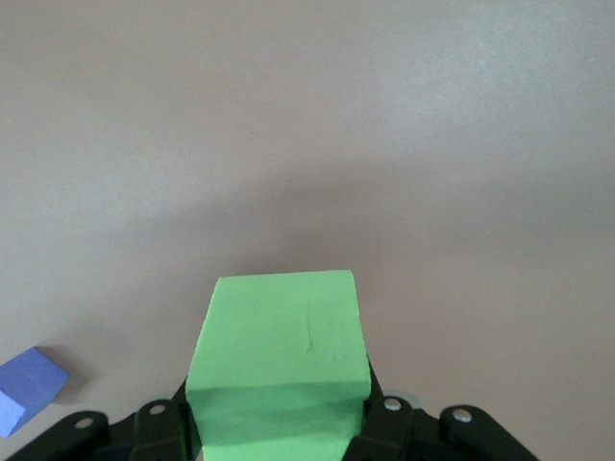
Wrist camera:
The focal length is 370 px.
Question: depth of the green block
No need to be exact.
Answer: 126 mm

